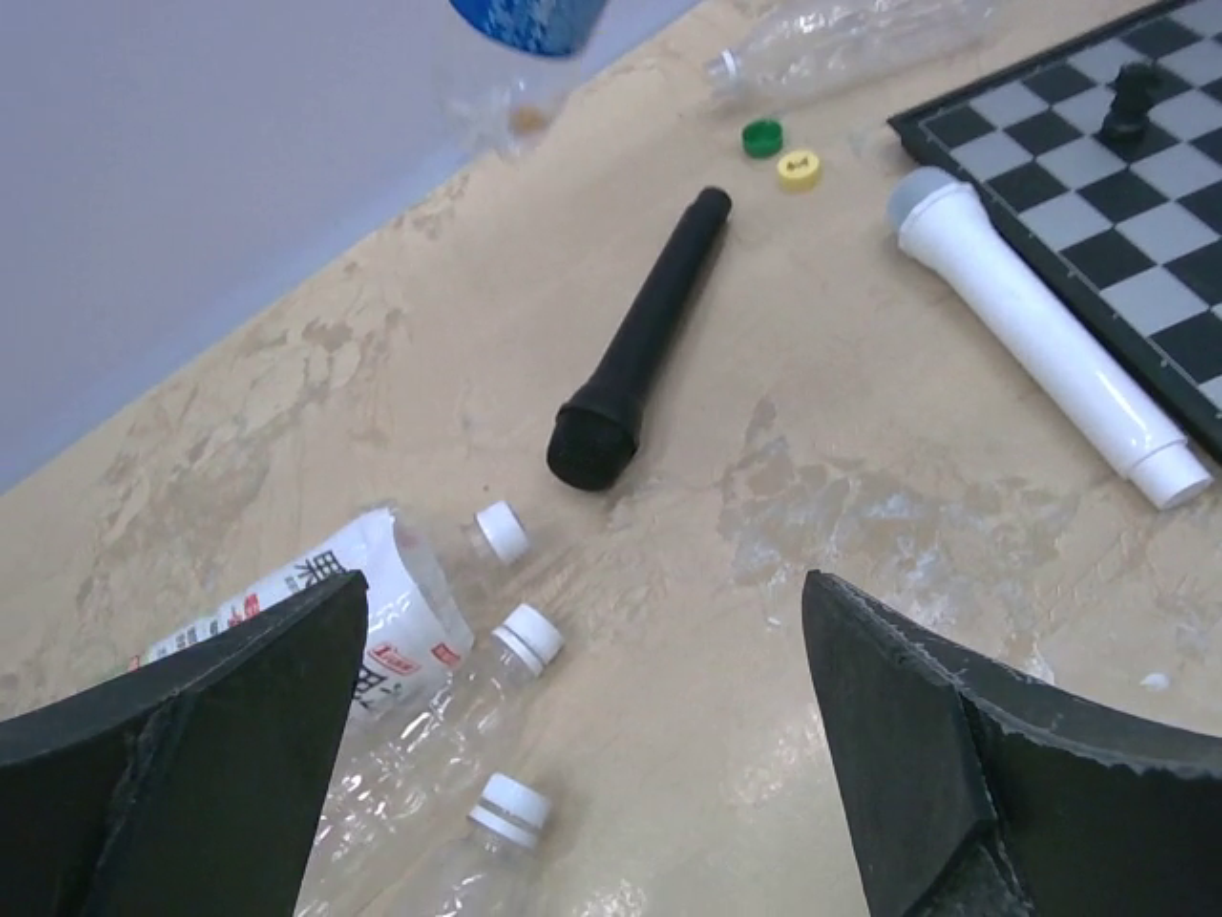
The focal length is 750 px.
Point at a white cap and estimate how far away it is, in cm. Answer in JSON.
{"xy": [499, 524], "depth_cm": 37.1}
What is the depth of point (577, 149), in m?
0.60
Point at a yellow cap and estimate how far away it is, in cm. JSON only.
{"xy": [799, 167], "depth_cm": 51.8}
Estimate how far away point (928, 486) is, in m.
0.38
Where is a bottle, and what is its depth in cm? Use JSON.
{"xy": [478, 877], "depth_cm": 29.6}
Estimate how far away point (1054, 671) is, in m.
0.33
